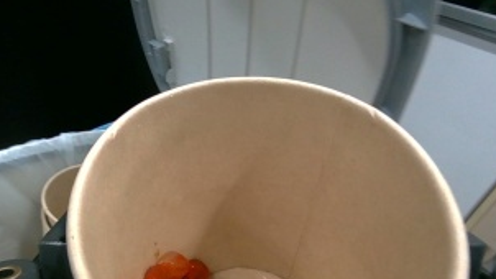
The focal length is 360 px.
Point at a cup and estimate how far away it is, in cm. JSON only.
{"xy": [265, 227], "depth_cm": 14.4}
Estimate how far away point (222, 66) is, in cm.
23.5
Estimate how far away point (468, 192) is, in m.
1.27
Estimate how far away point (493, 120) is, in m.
1.18
